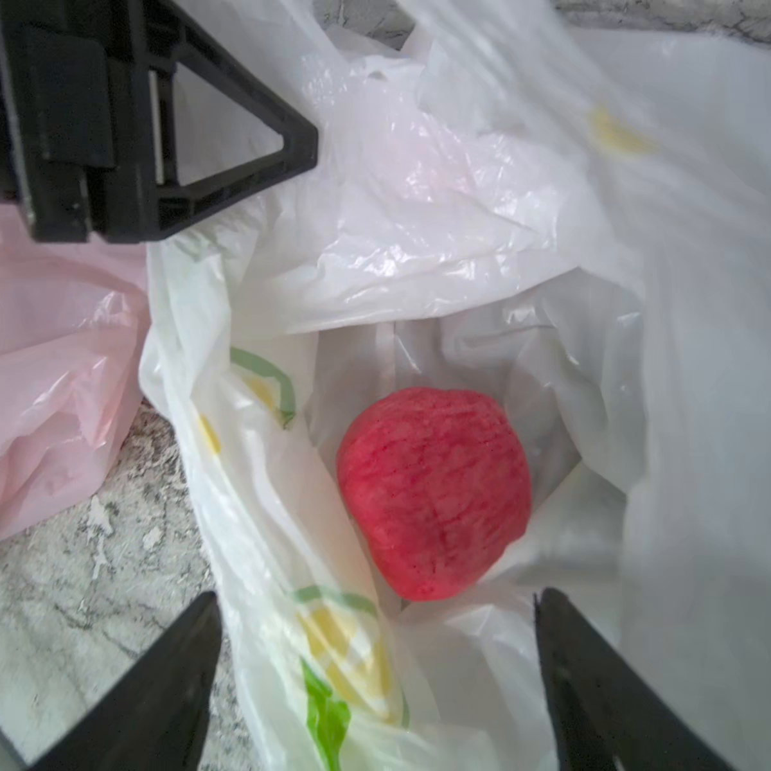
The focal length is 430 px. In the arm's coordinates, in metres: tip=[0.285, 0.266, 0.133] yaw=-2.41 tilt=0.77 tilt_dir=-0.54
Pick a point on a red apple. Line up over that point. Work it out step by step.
Red apple: pixel (436, 493)
Going straight down, the gripper lands at: (427, 576)
Error right in the picture ≈ 0.005 m
Error up in the picture ≈ 0.026 m
Picture right, in the arm's axes = (cos(yaw), sin(yaw)) = (cos(-2.41), sin(-2.41)) = (-0.744, -0.668)
Picture up, in the arm's axes = (-sin(yaw), cos(yaw)) = (0.668, -0.744)
Move = error right * picture right + error up * picture up = 0.005 * (-0.744, -0.668) + 0.026 * (0.668, -0.744) = (0.014, -0.023) m
New position = tip + move = (0.285, 0.266) + (0.014, -0.023) = (0.299, 0.243) m
Length of the move = sqrt(0.014^2 + (-0.023)^2) = 0.027 m
Already lined up (within 0.02 m)? 0.027 >= 0.02, so no
